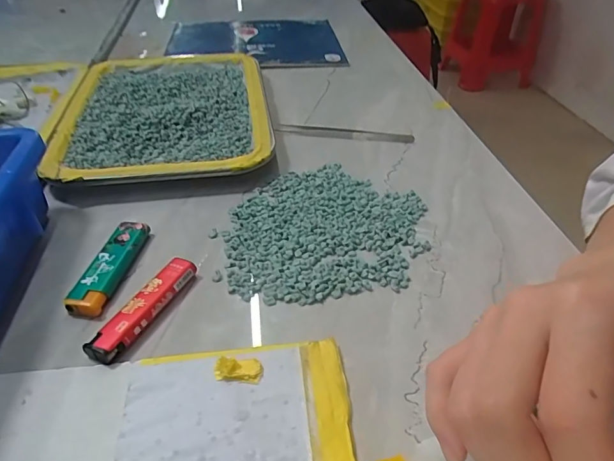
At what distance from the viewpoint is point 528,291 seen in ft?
0.547

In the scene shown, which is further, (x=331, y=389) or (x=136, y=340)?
(x=136, y=340)

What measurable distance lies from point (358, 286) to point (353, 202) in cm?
8.9

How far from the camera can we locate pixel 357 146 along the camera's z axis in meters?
0.433

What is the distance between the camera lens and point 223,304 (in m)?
0.282

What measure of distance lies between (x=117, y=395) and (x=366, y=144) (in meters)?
0.305

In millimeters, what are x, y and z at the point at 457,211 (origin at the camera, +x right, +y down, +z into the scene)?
(118, -15, 355)

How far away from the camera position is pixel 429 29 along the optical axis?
1.919 meters

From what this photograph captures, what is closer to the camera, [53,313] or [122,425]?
[122,425]

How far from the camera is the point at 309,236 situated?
1.064 feet

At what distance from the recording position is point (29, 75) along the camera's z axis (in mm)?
560

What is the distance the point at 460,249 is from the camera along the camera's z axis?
0.323 m

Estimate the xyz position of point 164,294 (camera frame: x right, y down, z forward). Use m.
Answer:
(-0.086, 0.039, 0.274)

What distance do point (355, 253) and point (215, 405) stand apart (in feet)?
0.453

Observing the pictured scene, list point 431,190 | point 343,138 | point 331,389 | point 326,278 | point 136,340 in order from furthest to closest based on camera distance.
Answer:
point 343,138 > point 431,190 > point 326,278 > point 136,340 > point 331,389

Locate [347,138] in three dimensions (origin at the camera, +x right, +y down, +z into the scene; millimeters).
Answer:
(39, -90, 442)

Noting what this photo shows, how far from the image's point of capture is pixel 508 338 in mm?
155

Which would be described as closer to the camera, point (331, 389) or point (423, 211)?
point (331, 389)

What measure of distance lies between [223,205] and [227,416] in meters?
0.184

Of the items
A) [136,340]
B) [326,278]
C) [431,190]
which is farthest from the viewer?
[431,190]

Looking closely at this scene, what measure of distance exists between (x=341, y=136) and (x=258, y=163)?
10.8cm

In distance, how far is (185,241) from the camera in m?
0.324

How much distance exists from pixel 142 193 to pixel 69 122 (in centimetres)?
12.9
